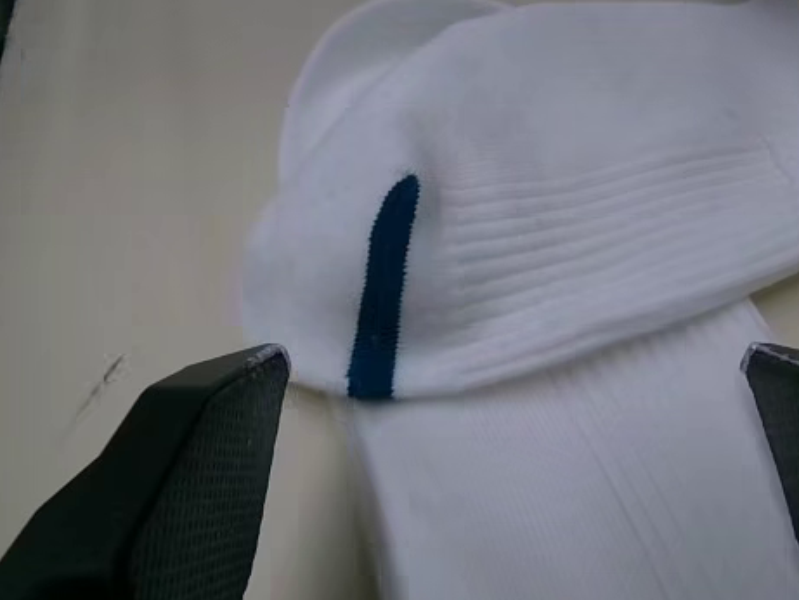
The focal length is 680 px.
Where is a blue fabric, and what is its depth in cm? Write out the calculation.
Location: (382, 299)
Edge pixels: (368, 398), (396, 184)
Span in the image = sqrt((396 - 368)^2 + (398 - 184)^2) = 216 px
Actual span: about 3.9 cm
Depth = focal length * actual span / span in the image = 680 * 3.9 / 216 = 12.3 cm
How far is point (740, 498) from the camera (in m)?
0.102
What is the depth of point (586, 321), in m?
0.123
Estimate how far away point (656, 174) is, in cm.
14.0
